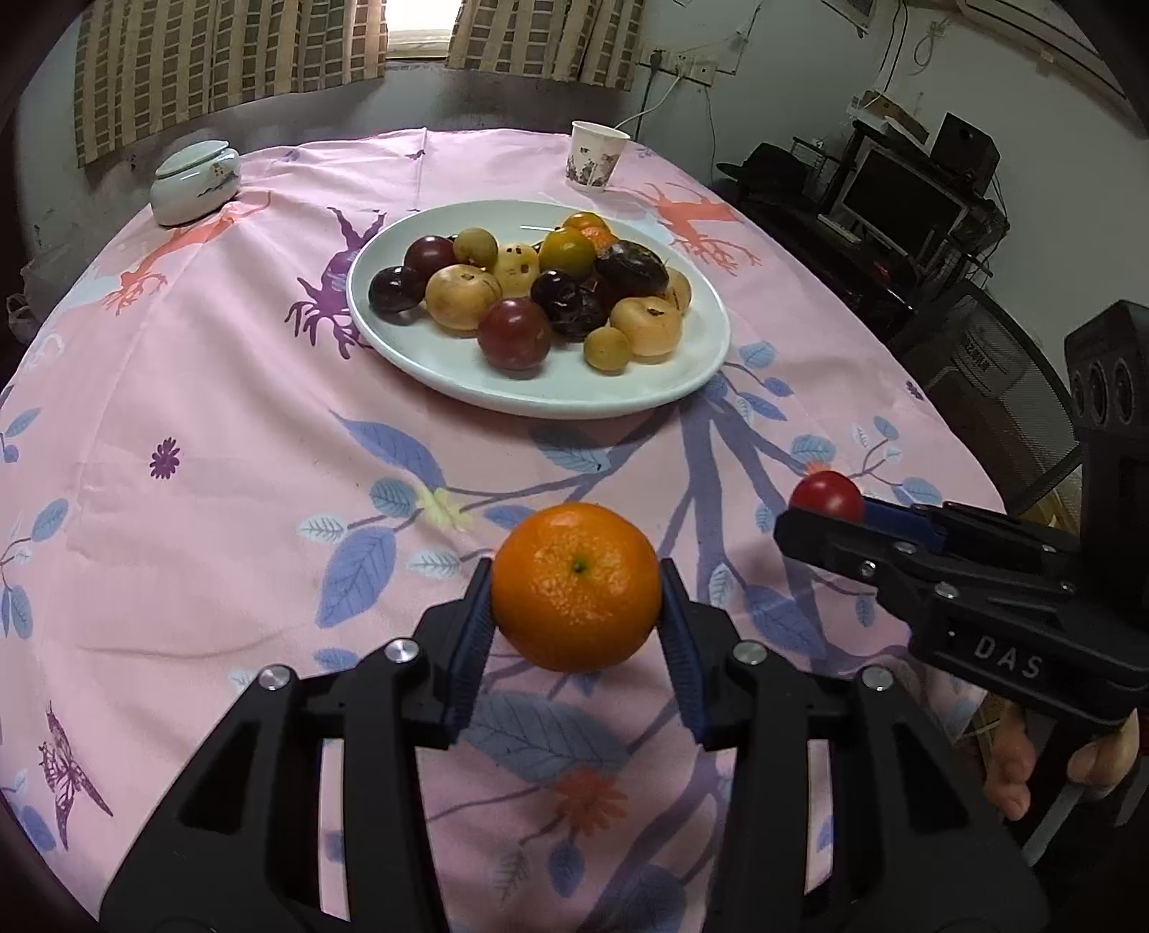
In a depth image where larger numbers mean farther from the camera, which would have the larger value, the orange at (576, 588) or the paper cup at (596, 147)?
the paper cup

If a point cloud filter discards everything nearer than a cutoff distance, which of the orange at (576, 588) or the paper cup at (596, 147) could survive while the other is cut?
the paper cup

